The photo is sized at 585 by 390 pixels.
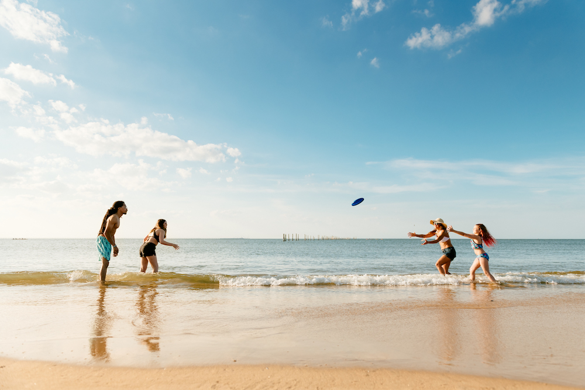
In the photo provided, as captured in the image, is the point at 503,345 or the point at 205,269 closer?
the point at 503,345

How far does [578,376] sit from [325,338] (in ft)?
8.70

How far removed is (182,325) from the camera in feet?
16.1

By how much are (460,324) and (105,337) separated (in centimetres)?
532

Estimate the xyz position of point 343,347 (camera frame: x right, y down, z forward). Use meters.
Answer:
(0.63, 1.89, 3.93)

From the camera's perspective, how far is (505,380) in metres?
3.00

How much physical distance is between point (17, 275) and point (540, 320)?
14.6 meters

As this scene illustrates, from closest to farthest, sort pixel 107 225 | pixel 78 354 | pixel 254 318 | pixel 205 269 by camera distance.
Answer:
pixel 78 354
pixel 254 318
pixel 107 225
pixel 205 269

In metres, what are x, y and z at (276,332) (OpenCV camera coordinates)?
(-0.23, 2.00, 4.59)

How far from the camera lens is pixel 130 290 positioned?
27.8 ft

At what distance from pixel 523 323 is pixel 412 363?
3107 millimetres

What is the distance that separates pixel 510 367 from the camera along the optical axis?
3.32 m

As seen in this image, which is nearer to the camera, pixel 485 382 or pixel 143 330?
pixel 485 382

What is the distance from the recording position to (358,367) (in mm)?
3285

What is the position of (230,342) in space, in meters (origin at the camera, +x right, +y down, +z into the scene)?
(-0.80, 1.91, 4.09)

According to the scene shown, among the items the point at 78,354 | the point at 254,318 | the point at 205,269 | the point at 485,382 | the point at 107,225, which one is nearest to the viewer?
the point at 485,382

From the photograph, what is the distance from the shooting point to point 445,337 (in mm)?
4383

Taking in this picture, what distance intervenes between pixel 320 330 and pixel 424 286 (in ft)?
20.4

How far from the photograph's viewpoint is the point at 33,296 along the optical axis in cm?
754

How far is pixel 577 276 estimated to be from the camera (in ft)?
37.5

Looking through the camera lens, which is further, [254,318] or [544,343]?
[254,318]

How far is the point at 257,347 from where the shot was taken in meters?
3.95

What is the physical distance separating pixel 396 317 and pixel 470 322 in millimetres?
1152
